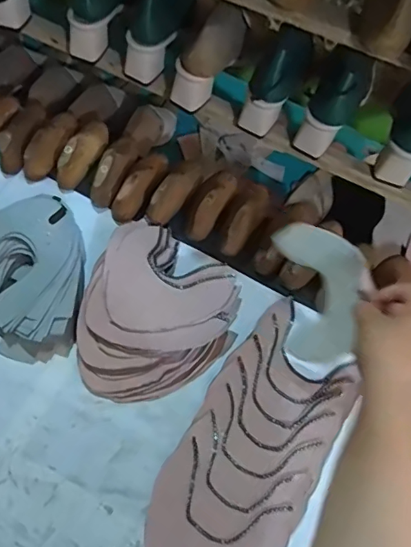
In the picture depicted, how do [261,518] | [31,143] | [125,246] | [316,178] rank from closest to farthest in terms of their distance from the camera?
[261,518] → [125,246] → [31,143] → [316,178]

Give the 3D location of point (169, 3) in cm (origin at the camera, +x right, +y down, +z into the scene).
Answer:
(-5.0, -36.7, 66.8)

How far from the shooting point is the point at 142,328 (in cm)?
62.8

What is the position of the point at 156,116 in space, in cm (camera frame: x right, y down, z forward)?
(-9.4, -29.6, 92.1)

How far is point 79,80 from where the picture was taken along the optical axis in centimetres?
96.4

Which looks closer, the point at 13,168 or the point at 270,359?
the point at 270,359

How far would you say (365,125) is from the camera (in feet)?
3.598

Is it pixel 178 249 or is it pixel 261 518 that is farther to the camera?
pixel 178 249

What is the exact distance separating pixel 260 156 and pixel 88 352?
0.578 metres

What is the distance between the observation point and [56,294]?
24.88 inches

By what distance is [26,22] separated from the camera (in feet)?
2.456

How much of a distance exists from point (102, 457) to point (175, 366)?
14.7cm

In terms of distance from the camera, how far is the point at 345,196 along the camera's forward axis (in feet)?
3.165

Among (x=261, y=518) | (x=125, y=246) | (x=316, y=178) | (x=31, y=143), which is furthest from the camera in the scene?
(x=316, y=178)

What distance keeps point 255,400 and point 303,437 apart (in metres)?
0.074

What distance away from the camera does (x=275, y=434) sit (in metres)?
0.636

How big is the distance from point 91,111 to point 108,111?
0.054 m

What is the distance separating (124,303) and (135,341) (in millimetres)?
52

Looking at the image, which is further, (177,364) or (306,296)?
(306,296)

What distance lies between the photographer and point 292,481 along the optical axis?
24.10 inches

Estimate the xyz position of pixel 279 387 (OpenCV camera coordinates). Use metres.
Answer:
(0.097, 0.154, 0.664)

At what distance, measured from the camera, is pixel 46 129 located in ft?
2.435

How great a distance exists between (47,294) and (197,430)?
0.264 metres
